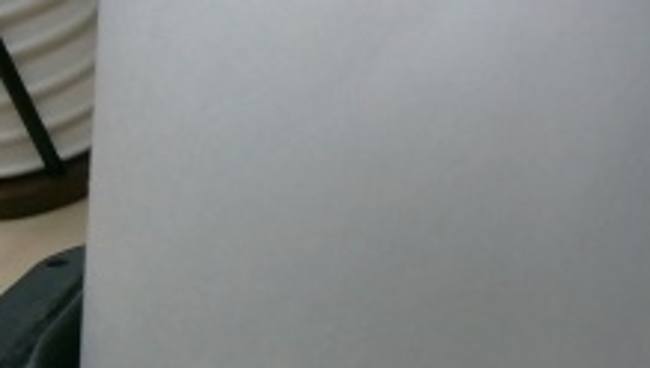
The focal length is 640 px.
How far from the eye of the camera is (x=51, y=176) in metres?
0.253

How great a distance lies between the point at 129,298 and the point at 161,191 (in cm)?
1.1

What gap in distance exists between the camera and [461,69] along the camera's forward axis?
4.8cm

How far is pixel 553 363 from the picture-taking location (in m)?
0.049

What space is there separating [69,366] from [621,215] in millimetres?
61

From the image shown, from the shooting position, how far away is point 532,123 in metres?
0.048

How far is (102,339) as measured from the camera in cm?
6.0

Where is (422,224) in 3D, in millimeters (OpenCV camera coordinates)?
(7, 3, 48)

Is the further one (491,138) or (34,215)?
(34,215)

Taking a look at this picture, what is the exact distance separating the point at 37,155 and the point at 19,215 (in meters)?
0.025

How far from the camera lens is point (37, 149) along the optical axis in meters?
0.246

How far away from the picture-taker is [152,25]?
0.181 feet

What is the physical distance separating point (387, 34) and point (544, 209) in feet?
0.058

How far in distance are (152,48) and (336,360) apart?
0.099 ft

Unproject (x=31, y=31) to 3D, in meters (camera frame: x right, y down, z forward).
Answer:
(-0.105, -0.054, 0.231)

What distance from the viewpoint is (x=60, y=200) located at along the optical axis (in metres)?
0.254

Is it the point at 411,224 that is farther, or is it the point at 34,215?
the point at 34,215

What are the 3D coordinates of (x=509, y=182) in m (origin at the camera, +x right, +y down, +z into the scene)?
(0.014, 0.000, 0.048)

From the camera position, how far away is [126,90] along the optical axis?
58mm

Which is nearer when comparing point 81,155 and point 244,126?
point 244,126

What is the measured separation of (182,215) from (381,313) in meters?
0.018
